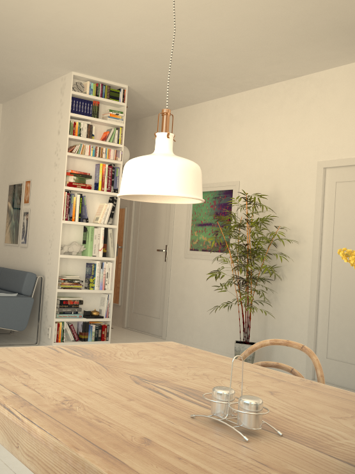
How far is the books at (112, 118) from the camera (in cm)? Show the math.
Opposite edges: (102, 117), (123, 119)
True size: about 22.8 cm
Size in the image = sqrt((123 - 102)^2 + (119 - 117)^2) = 21 px
Focal length: about 570 px
Distance = focal length * true size / size in the image = 570 * 22.8 / 21 = 618.9 cm
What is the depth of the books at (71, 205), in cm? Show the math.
Opposite edges: (73, 194), (70, 220)
True size: about 28.3 cm
Size in the image = sqrt((73 - 70)^2 + (220 - 194)^2) = 26 px
Distance = focal length * true size / size in the image = 570 * 28.3 / 26 = 620.4 cm
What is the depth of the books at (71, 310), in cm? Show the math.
Opposite edges: (56, 311), (82, 310)
True size: about 27.8 cm
Size in the image = sqrt((82 - 56)^2 + (311 - 310)^2) = 26 px
Distance = focal length * true size / size in the image = 570 * 27.8 / 26 = 609.5 cm
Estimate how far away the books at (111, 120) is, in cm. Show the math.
Opposite edges: (99, 119), (123, 121)
True size: about 27.2 cm
Size in the image = sqrt((123 - 99)^2 + (121 - 119)^2) = 24 px
Distance = focal length * true size / size in the image = 570 * 27.2 / 24 = 646.0 cm
